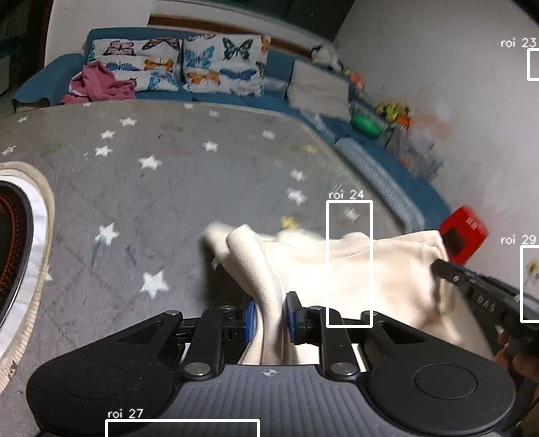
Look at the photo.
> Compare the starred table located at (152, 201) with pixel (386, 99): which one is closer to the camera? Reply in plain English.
That's the starred table located at (152, 201).
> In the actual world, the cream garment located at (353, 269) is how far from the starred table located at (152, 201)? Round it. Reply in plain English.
Looks like 0.2 metres.
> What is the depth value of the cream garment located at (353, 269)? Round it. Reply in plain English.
Looks like 0.2 metres.
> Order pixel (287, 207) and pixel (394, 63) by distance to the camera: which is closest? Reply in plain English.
Pixel (287, 207) is in front.
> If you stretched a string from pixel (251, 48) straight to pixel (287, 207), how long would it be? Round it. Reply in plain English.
Close to 1.6 metres.
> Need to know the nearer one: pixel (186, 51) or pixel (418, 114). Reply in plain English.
Going with pixel (186, 51).
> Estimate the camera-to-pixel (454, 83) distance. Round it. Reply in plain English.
About 1.3 metres from the camera.
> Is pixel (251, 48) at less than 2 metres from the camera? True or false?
True
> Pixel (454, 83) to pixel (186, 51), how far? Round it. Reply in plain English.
Estimated: 2.0 metres.
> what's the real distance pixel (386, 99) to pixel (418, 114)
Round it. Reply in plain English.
Straight line: 0.4 metres.
